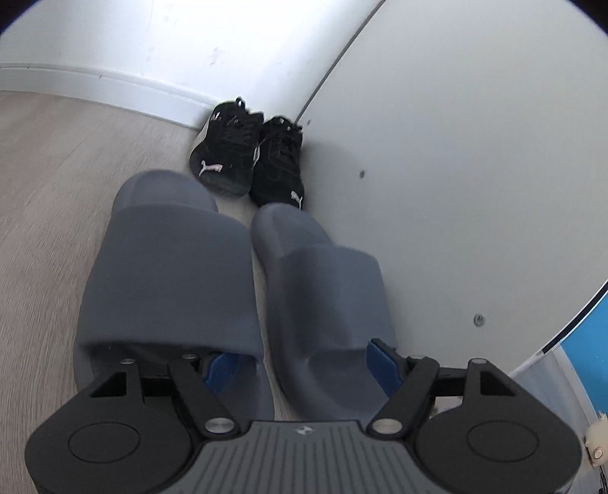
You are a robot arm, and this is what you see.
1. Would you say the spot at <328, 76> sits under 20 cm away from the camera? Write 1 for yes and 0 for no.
0
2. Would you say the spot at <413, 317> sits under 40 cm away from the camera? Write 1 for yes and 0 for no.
1
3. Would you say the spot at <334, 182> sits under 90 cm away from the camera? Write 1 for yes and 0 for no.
1
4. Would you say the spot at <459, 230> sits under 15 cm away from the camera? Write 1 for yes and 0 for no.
0
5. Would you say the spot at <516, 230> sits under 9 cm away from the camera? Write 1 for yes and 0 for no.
0
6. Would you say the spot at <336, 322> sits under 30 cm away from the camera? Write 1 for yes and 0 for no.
1
